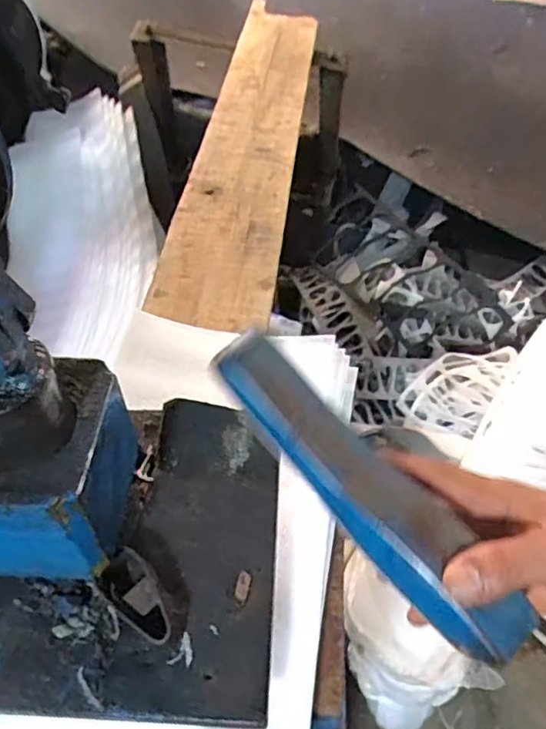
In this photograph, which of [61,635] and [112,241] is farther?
[112,241]

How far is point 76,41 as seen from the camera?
1.850 m

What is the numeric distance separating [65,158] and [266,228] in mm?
917

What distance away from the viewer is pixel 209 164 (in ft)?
3.436

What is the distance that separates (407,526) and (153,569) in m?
0.214

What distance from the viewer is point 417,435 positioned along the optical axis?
1.438 m

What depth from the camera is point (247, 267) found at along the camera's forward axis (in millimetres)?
872

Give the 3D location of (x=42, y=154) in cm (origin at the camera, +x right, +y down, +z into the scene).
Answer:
(-59.4, -54.2, 155.9)

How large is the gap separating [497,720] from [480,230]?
48.97 inches

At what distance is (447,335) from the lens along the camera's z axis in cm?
152.1

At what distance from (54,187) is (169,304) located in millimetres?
926

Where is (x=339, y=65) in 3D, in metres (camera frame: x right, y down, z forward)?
(0.158, -0.703, 1.411)

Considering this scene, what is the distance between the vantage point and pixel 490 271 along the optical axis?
1.677m

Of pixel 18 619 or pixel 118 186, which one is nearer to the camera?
pixel 18 619

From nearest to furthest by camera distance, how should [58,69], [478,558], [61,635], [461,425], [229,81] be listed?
[478,558]
[61,635]
[229,81]
[461,425]
[58,69]

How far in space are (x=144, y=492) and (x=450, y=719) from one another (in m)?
0.946

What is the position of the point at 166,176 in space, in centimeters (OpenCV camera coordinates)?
(-30.4, -53.8, 172.3)

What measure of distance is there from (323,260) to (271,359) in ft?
4.495

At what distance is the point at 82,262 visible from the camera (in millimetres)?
1554

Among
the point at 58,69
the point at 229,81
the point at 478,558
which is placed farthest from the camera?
the point at 58,69

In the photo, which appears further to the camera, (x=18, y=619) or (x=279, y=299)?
(x=279, y=299)

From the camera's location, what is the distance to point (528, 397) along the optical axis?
1346 millimetres

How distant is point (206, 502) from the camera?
0.489 m
